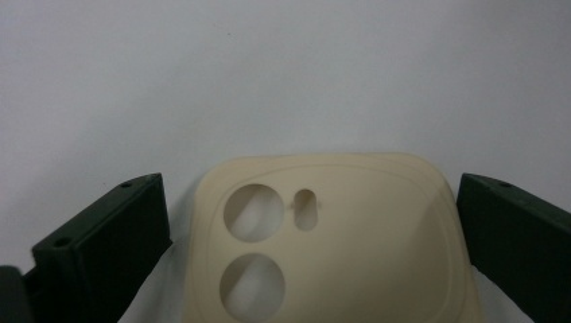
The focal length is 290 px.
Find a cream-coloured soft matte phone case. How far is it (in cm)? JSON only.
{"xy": [327, 245], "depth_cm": 8.8}
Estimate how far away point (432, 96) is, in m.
0.120
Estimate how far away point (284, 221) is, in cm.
9.1
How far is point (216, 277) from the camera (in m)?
0.084
